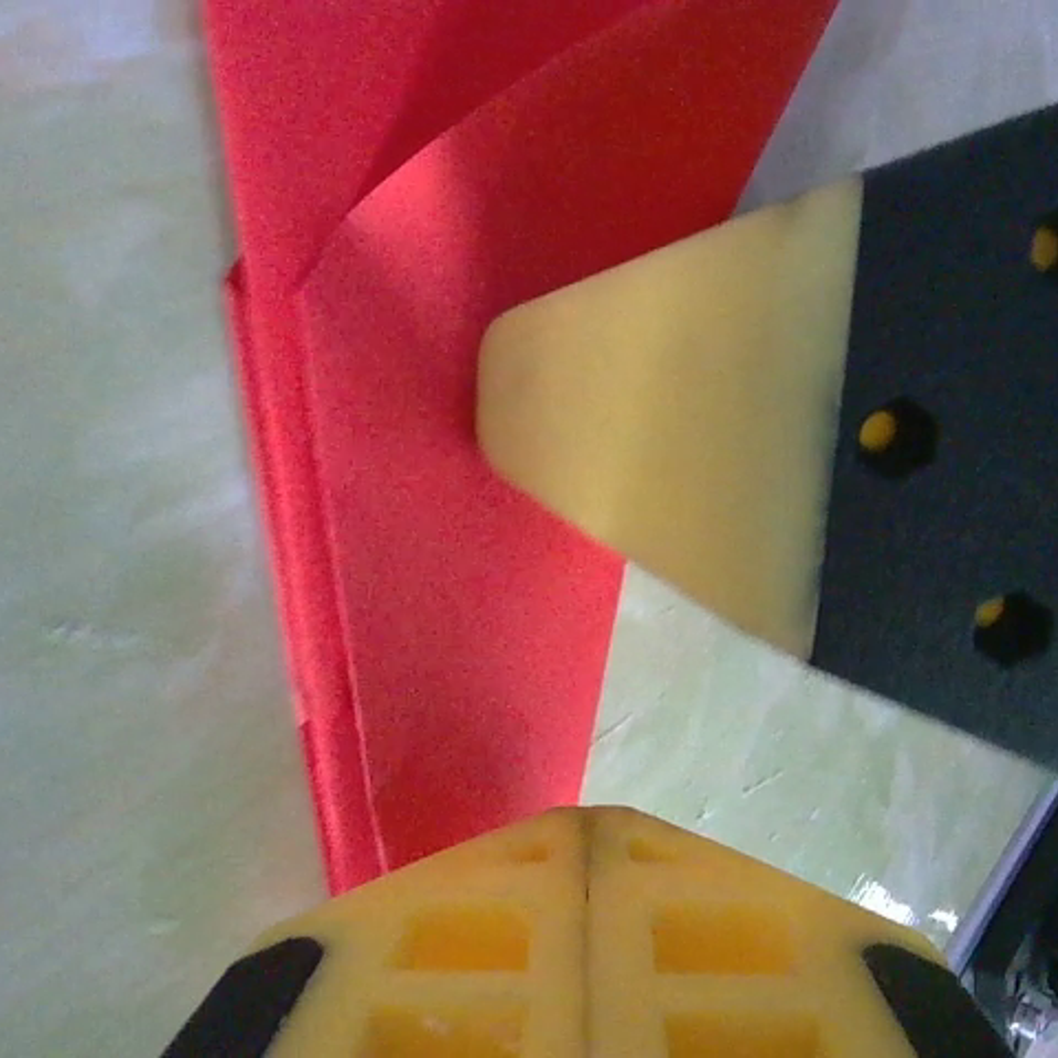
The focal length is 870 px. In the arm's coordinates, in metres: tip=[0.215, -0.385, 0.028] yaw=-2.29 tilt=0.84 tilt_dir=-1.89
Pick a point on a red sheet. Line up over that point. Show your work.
Red sheet: at (448, 159)
Spot straight below the gripper: (508, 758)
Offset right in the picture ≈ -0.009 m
Offset up in the picture ≈ 0.067 m
Picture right, in the arm's axes = (cos(yaw), sin(yaw)) = (cos(-2.29), sin(-2.29)) = (-0.659, -0.752)
Picture up, in the arm's axes = (-sin(yaw), cos(yaw)) = (0.752, -0.659)
Move = offset right × picture right + offset up × picture up = -0.009 × (-0.659, -0.752) + 0.067 × (0.752, -0.659) = (0.056, -0.037) m
Target = tip + move = (0.215, -0.385) + (0.056, -0.037) = (0.271, -0.422) m
Distance to move = √(0.056² + (-0.037)²) = 0.067 m
Already lined up (within 0.02 m)? 0.067 ≥ 0.02, so no
